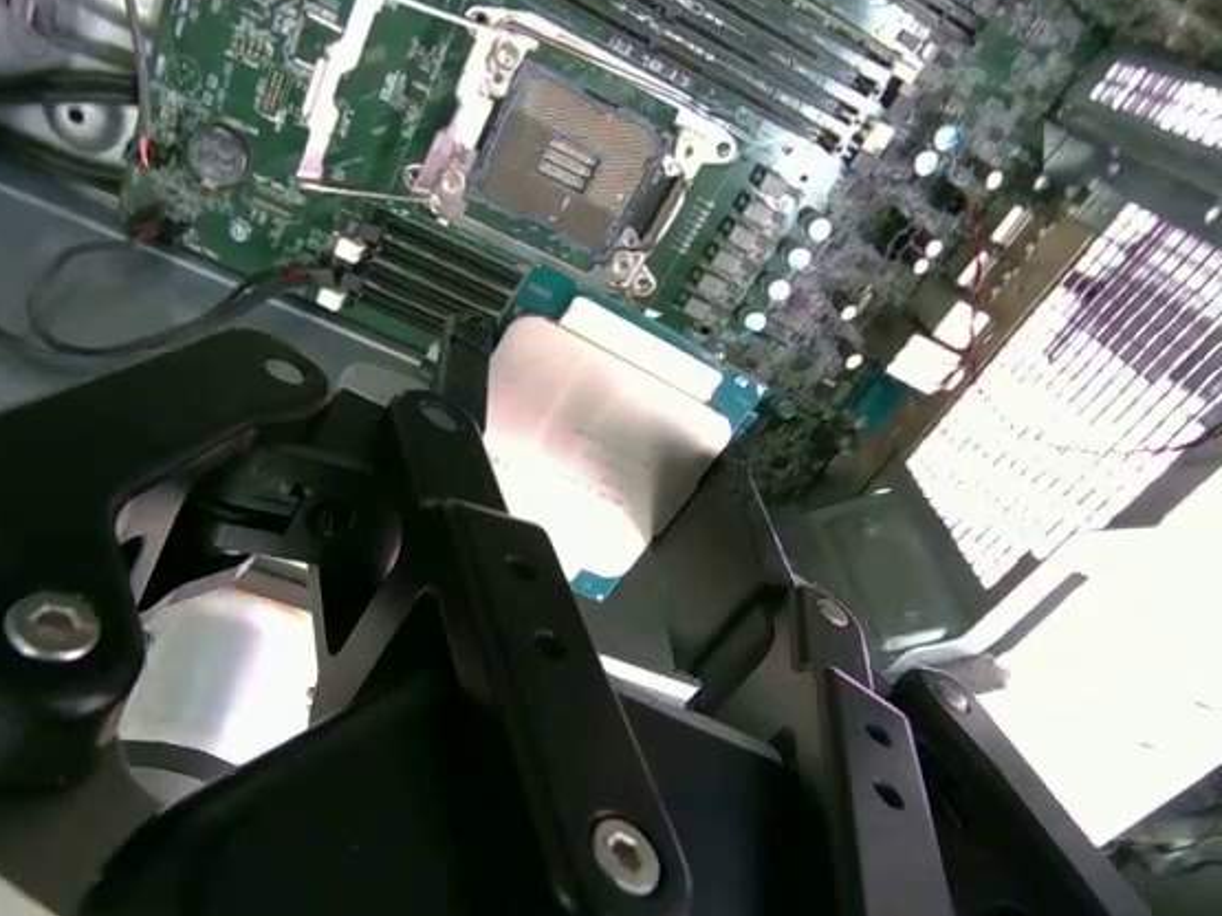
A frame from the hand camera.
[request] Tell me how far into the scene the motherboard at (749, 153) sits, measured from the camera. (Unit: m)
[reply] ~0.307 m
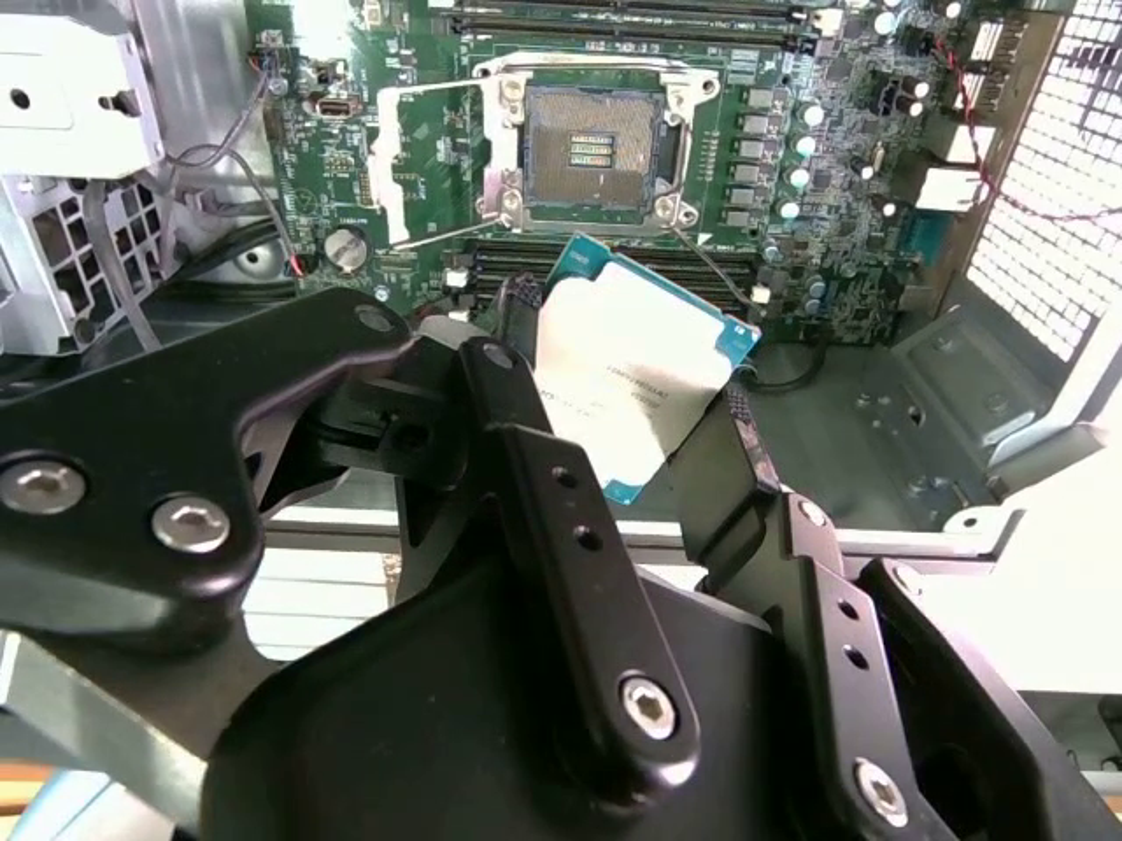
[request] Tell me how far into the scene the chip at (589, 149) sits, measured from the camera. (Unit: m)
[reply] ~0.303 m
